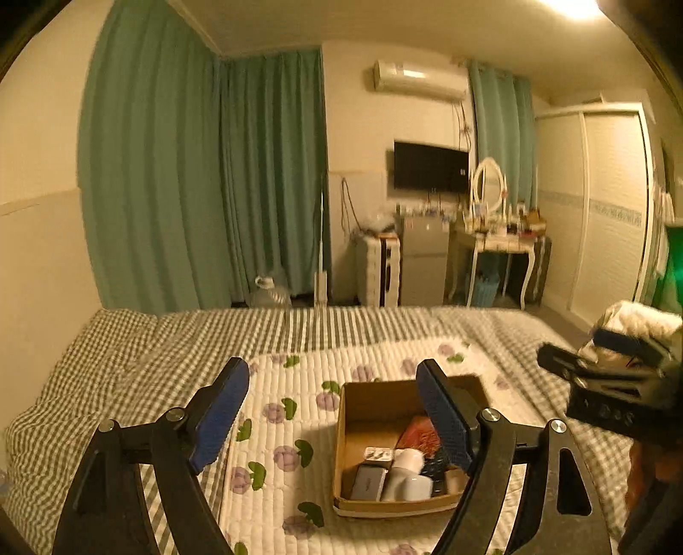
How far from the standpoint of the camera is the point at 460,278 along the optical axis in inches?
87.11

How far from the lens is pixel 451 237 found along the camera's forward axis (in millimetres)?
2174

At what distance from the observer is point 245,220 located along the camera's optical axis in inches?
86.52

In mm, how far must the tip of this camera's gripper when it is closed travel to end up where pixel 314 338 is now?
497

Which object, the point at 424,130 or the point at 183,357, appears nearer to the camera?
the point at 183,357

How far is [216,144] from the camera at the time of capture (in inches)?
72.35

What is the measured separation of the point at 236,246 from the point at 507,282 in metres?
2.711

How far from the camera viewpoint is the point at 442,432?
8.3 cm

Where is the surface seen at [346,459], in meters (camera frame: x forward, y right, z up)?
(0.352, 0.024, -0.262)

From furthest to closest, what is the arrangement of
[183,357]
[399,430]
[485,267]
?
[485,267]
[183,357]
[399,430]

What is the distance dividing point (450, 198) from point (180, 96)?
7.609 feet

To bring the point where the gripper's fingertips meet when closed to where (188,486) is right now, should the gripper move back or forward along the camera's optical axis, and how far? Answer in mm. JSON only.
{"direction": "back", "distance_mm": 84}

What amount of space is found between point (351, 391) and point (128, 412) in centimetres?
40.2

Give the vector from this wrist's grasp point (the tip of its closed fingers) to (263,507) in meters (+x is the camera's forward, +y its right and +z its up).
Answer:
(0.132, -0.093, -0.261)

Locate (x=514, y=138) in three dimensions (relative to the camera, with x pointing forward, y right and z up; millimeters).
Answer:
(1818, 1834, 1536)

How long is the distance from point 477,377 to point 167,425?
411 mm

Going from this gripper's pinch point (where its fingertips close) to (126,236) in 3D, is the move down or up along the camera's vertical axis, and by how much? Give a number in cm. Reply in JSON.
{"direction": "up", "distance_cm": 28.2}

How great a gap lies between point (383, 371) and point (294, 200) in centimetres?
197.1

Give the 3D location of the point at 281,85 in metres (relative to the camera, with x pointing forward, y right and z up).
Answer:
(1.746, -0.437, 1.806)

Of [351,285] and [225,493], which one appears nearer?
[225,493]

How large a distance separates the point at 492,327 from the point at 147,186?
5.104 feet

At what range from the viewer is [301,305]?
2.310 metres

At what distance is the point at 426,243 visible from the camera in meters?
1.930

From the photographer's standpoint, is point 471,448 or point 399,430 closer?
point 471,448

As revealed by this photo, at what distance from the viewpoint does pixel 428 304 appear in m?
2.120

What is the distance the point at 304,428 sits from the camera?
40.2 centimetres

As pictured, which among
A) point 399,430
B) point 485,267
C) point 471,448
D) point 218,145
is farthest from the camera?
point 485,267
